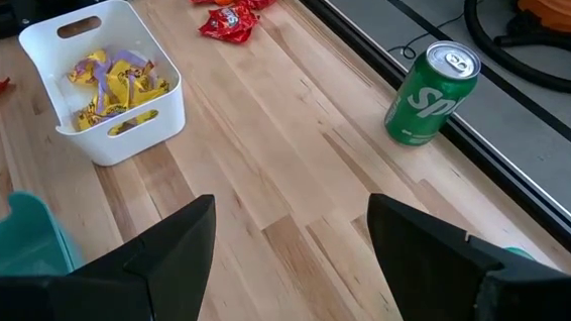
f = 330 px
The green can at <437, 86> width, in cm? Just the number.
6.2

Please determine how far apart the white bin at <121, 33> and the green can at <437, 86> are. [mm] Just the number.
407

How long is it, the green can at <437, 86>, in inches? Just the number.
4.9

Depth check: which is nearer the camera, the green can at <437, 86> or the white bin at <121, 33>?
green can

